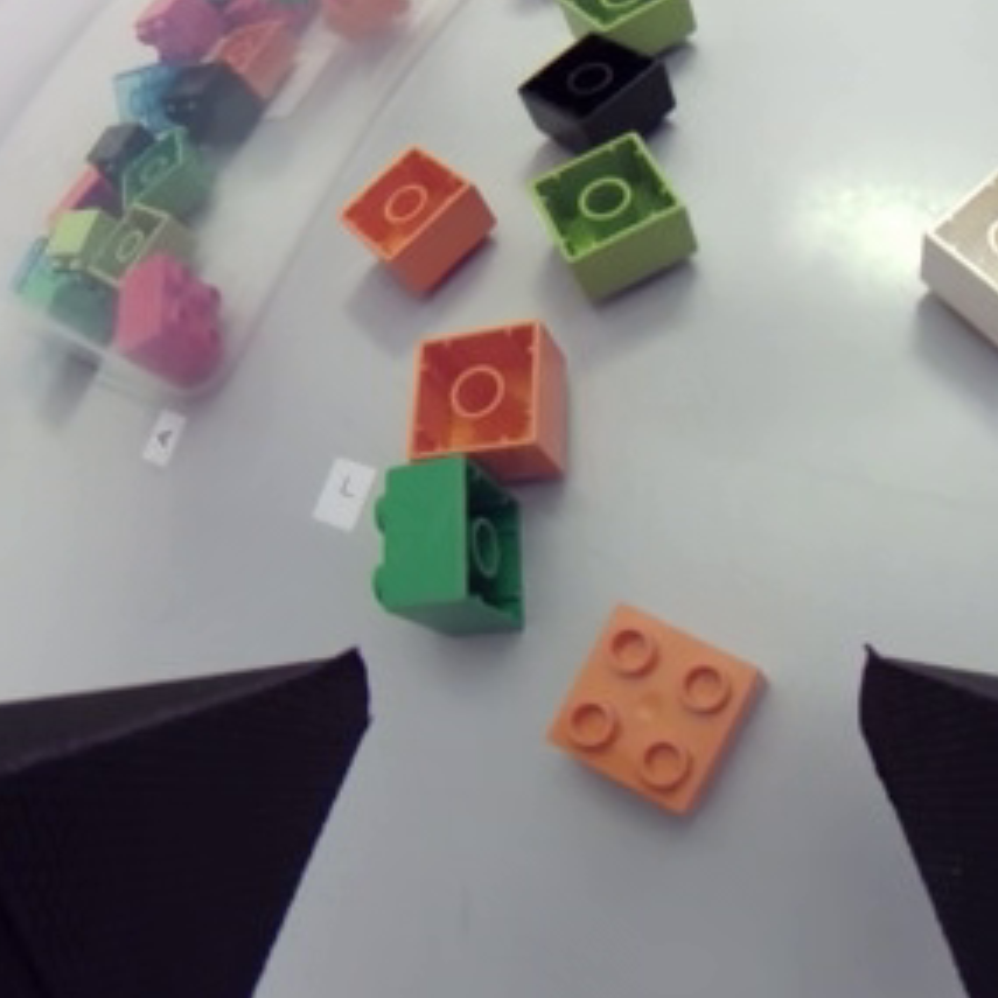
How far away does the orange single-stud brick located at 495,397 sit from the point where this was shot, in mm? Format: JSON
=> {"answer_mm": 187}
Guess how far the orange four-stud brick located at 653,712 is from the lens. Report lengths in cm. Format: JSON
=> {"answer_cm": 14}
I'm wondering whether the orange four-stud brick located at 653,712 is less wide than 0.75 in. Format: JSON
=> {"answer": false}
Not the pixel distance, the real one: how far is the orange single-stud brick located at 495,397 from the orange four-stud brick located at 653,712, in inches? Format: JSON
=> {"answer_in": 3}
